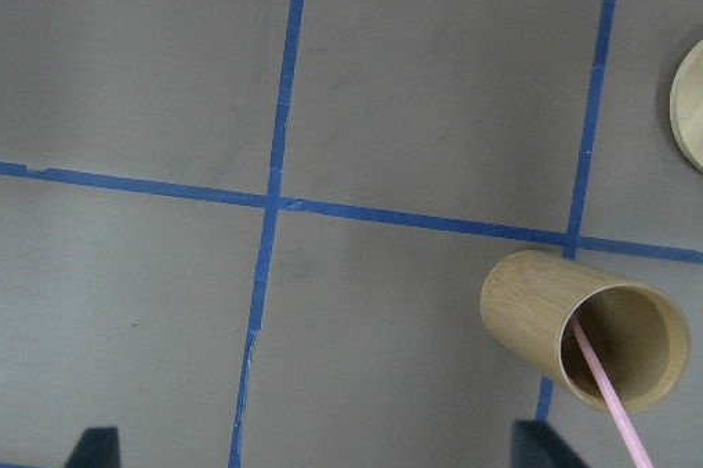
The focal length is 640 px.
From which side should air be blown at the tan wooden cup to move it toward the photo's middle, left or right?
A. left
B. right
B
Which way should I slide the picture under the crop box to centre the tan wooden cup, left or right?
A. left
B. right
A
